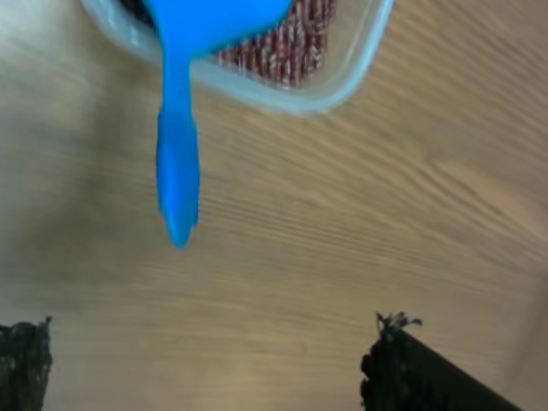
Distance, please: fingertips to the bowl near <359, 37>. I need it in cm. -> 20.6 cm.
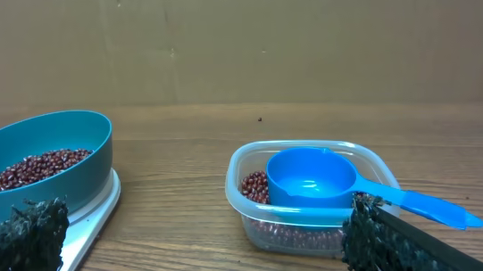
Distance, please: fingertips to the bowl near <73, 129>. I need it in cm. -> 35.7 cm.
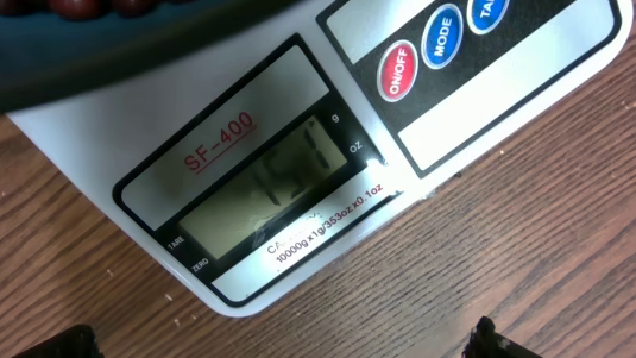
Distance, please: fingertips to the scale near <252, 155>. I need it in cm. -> 5.3 cm.
